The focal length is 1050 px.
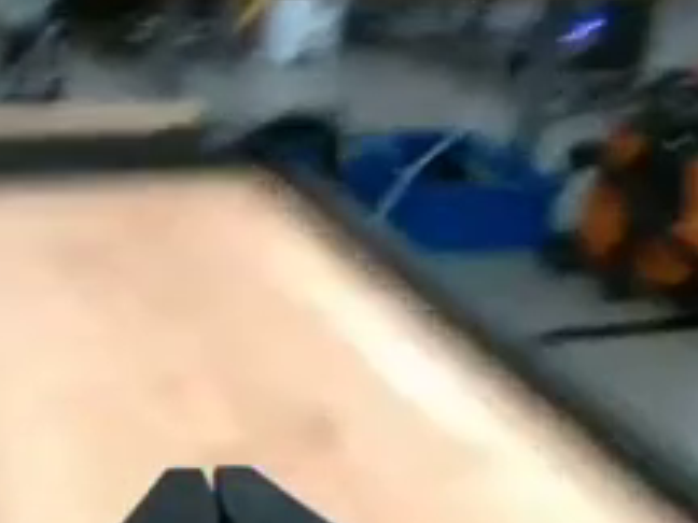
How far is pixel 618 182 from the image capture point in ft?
9.504

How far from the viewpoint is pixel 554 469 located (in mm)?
528

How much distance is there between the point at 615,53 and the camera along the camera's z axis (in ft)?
13.329

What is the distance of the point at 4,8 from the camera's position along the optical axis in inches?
88.66

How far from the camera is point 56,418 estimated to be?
0.488 meters

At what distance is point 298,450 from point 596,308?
2410 mm

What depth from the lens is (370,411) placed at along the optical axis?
54.5 cm

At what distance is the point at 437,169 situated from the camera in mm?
3175

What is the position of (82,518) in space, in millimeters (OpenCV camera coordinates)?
(-111, 108, 422)

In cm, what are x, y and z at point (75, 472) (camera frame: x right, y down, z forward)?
(-12.2, 9.5, 45.0)

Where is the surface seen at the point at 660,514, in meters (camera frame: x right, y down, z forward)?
(0.135, 0.115, 0.506)

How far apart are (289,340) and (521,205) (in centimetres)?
252.4

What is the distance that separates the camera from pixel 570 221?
10.031 feet

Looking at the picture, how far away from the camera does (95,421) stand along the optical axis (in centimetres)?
49.1
